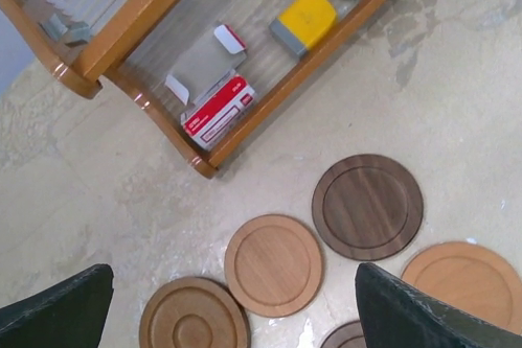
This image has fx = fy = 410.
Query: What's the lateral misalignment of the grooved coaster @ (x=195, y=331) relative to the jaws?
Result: 4.7 cm left
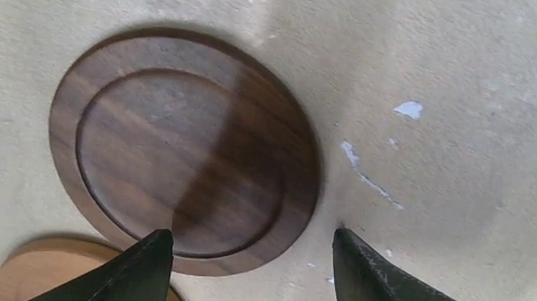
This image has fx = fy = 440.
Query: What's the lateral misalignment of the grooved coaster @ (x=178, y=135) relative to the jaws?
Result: 2.2 cm left
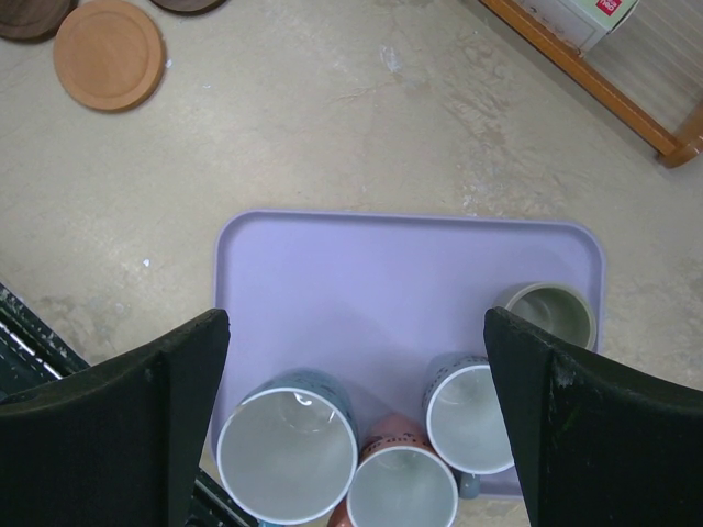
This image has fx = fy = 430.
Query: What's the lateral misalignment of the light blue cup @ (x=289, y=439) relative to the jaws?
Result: 5.1 cm left
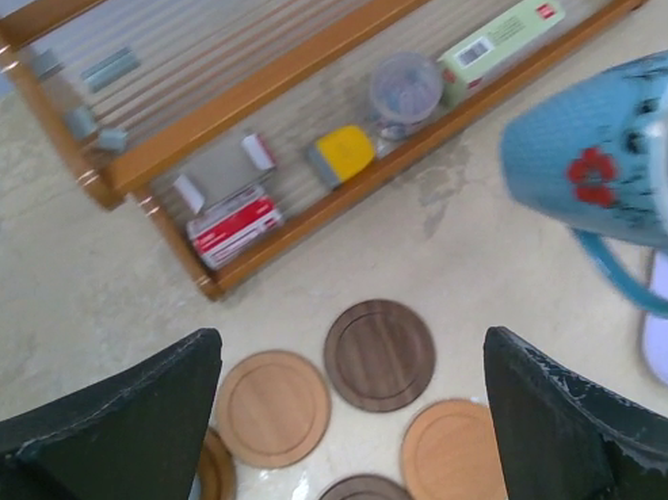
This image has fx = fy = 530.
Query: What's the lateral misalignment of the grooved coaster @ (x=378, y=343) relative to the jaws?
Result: 0.8 cm right
